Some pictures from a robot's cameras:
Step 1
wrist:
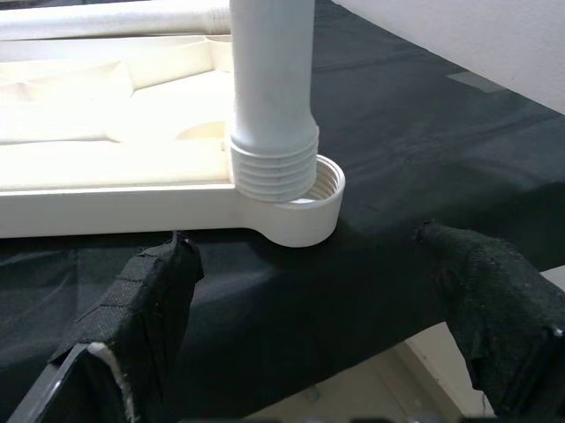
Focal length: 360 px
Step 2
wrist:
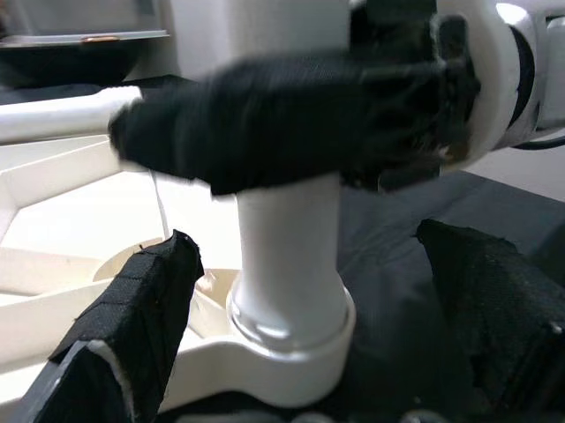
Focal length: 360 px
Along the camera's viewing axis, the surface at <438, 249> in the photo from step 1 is 96 millimetres out.
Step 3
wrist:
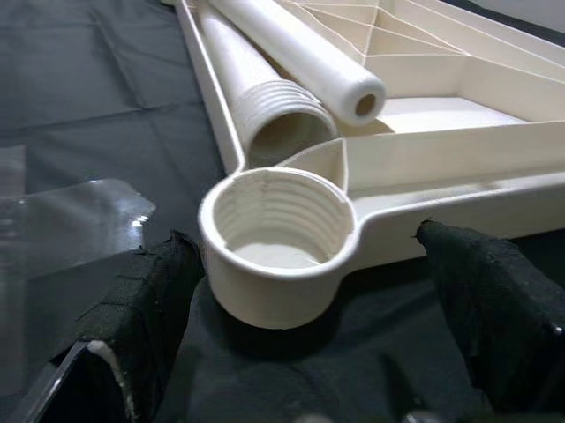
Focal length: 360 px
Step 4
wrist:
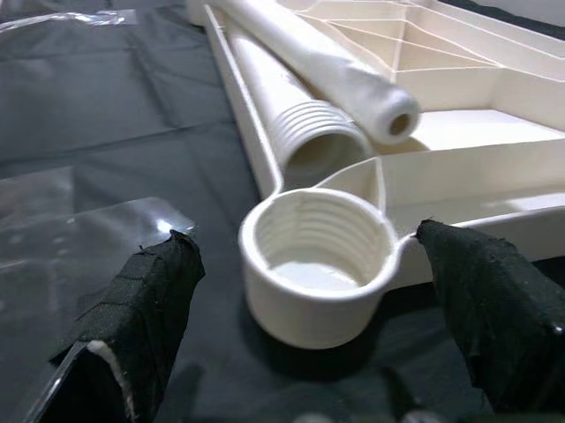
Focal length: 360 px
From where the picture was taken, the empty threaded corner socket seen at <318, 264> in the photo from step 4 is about 160 millimetres away.
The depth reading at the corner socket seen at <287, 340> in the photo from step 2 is 146 millimetres.
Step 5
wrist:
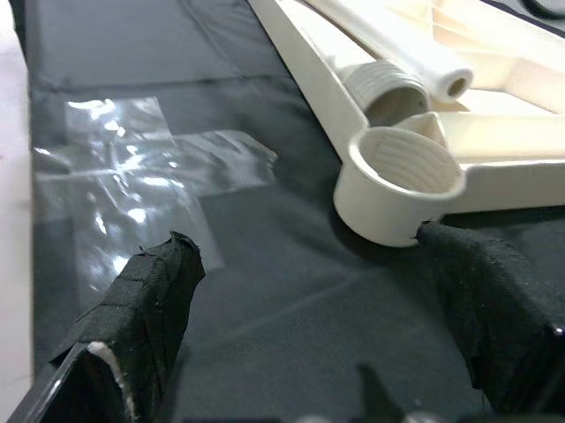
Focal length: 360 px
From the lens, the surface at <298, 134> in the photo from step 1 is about 186 millimetres away.
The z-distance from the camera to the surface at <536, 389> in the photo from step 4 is 62 millimetres.
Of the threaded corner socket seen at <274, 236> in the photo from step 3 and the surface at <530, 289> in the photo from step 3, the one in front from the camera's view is the surface at <530, 289> in the photo from step 3.
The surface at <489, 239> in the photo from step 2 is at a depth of 81 millimetres.
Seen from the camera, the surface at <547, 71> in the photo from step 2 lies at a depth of 132 millimetres.
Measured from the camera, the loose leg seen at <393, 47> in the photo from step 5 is 261 millimetres away.
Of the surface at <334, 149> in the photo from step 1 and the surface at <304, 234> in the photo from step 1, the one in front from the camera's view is the surface at <304, 234> in the photo from step 1.
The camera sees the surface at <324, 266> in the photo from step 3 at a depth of 119 millimetres.
